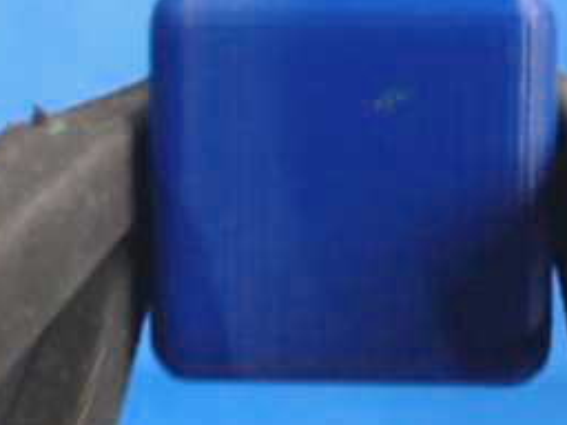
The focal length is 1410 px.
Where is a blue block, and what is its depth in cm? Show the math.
Position in the image: (351, 175)
Opposite edges: (149, 177), (548, 177)
Apparent size = 548 − 149 = 399 px
True size ≈ 4.0 cm
Distance = focal length × true size / apparent size = 1410 × 4.0 / 399 = 14.1 cm
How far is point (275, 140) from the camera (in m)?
0.142
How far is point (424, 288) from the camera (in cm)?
14.1
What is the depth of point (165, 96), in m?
0.143
